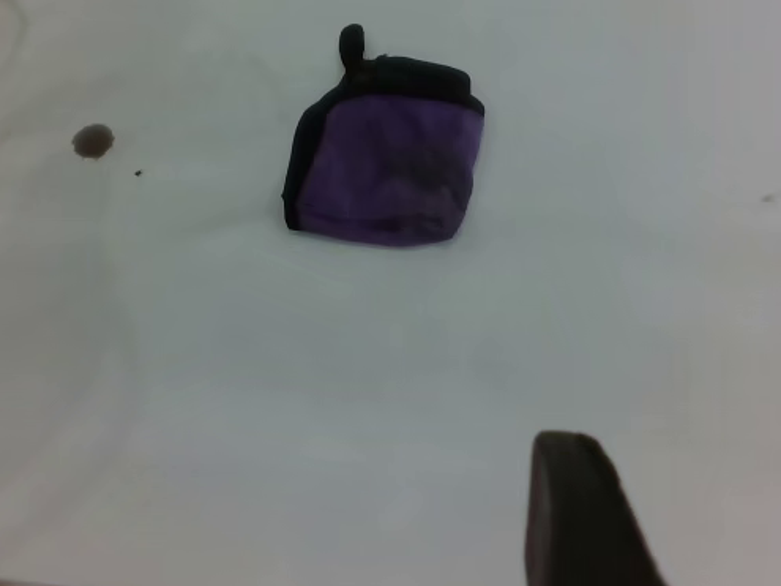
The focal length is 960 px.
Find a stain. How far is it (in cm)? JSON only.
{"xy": [95, 139], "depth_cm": 59.3}
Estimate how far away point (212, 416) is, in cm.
49.4
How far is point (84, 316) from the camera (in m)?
0.529
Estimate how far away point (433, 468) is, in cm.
47.2
